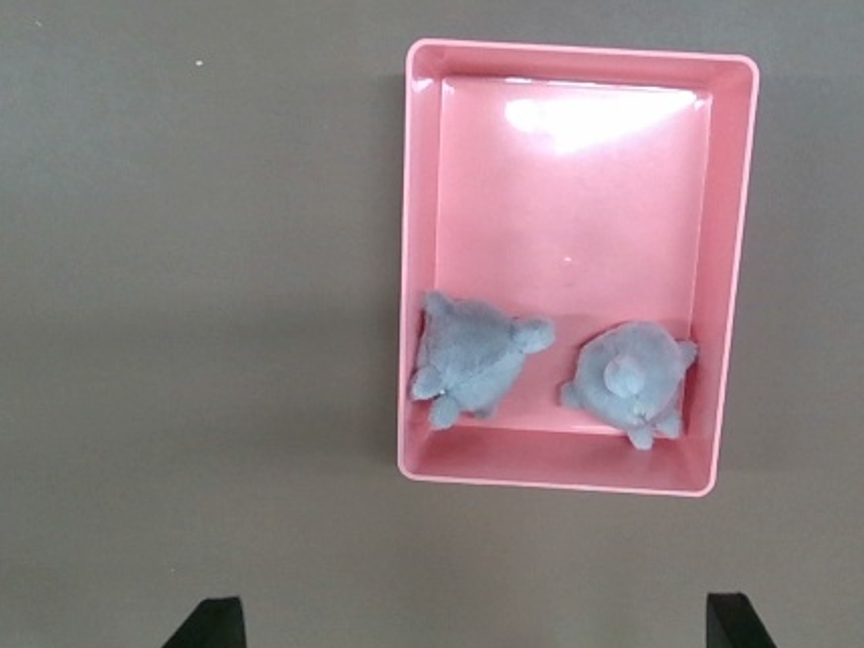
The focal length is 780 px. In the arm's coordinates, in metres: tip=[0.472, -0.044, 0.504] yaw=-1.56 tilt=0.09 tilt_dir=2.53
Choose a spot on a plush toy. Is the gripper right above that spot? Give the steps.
Plush toy: pixel (471, 356)
Going straight down, the gripper lands at: (542, 279)
Error right in the picture ≈ -0.053 m
Error up in the picture ≈ -0.049 m
Picture right, in the arm's axes = (cos(yaw), sin(yaw)) = (cos(-1.56), sin(-1.56)) = (0.011, -1.000)
Picture up, in the arm's axes = (-sin(yaw), cos(yaw)) = (1.000, 0.011)
Move = error right * picture right + error up * picture up = -0.053 * (0.011, -1.000) + (-0.049) * (1.000, 0.011) = (-0.050, 0.052) m
Target = tip + move = (0.472, -0.044) + (-0.050, 0.052) = (0.422, 0.008) m
Length of the move = sqrt((-0.050)^2 + 0.052^2) = 0.072 m
Lined up (within 0.02 m)? 0.072 >= 0.02, so no
